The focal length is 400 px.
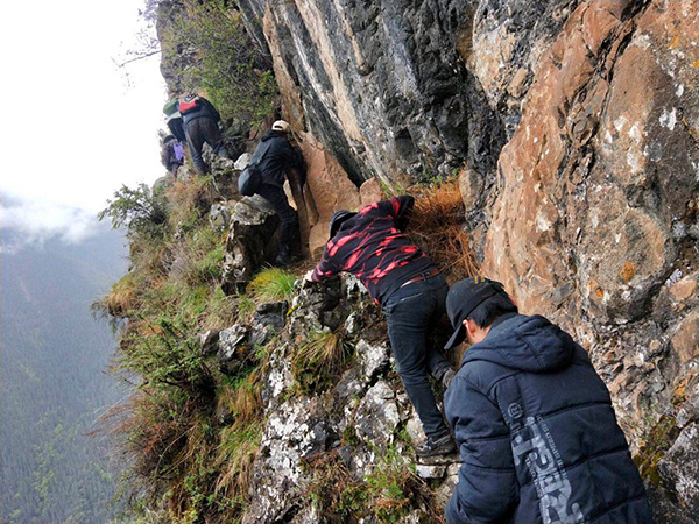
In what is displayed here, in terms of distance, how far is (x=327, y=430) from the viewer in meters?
3.77

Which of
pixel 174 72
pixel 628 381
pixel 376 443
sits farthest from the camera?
pixel 174 72

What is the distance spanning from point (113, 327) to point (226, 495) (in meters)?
6.01

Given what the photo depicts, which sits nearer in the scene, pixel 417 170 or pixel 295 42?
pixel 417 170

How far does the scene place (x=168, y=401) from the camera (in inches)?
198

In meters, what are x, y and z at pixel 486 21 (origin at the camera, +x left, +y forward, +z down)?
(-1.00, 2.88, -1.75)

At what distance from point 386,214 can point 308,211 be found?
3.47m

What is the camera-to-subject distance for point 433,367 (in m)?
3.11

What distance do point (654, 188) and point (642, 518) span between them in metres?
1.26

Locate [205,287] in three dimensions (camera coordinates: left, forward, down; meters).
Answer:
(2.62, 7.20, 0.46)

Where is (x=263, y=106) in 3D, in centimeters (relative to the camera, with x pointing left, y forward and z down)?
(184, 848, -334)

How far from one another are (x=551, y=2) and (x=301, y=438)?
12.9ft

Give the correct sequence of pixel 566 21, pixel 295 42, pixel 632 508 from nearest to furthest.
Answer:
pixel 632 508 < pixel 566 21 < pixel 295 42

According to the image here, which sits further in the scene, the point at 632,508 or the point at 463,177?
the point at 463,177

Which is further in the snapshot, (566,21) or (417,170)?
(417,170)

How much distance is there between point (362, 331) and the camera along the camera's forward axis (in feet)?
13.4

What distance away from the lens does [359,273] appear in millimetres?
3424

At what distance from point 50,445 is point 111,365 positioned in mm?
74162

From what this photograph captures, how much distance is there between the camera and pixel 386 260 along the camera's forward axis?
3.28 meters

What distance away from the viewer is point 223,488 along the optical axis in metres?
4.41

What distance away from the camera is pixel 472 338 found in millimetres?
1828

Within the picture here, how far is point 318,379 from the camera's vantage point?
13.3 feet

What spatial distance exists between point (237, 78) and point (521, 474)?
9104mm
